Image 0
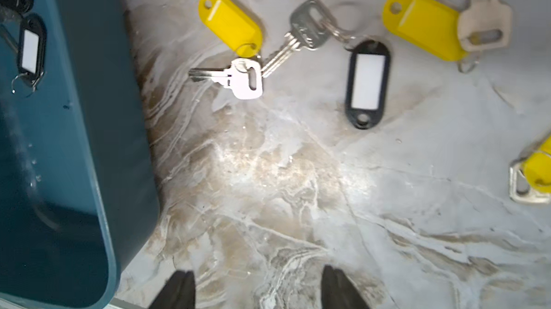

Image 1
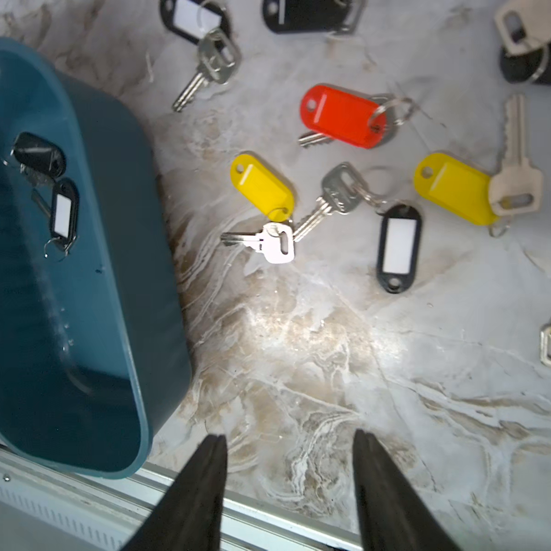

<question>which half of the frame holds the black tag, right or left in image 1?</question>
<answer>right</answer>
